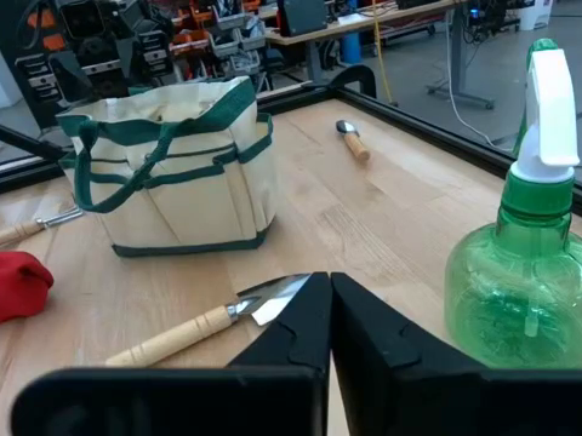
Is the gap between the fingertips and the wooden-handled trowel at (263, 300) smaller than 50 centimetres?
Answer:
Yep.
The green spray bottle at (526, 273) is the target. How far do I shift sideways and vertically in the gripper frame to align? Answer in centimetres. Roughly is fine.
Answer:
Right 11 centimetres, then down 4 centimetres.
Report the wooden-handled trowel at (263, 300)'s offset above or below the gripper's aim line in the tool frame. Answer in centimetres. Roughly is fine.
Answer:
Down 12 centimetres.
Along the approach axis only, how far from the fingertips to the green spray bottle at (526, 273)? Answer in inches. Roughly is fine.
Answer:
3 inches.
